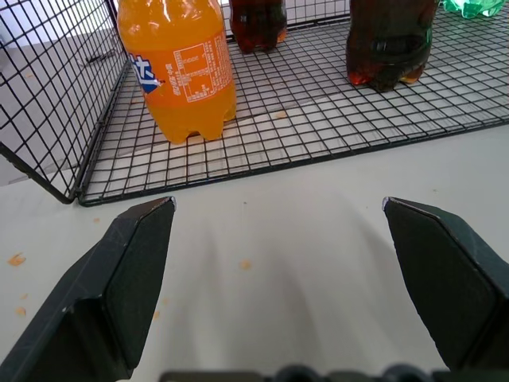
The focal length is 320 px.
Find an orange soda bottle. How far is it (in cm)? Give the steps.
Position in the image: (180, 69)
Endpoints: (138, 75), (229, 58)
Span in pixels = √((229 - 138)² + (75 - 58)²) = 93 px
Physical span ≈ 6.0 cm
Depth = focal length × physical span / span in pixels = 320 × 6.0 / 93 = 20.6 cm
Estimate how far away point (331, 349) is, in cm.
11.6
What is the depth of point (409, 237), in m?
0.091
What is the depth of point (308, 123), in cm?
23.0
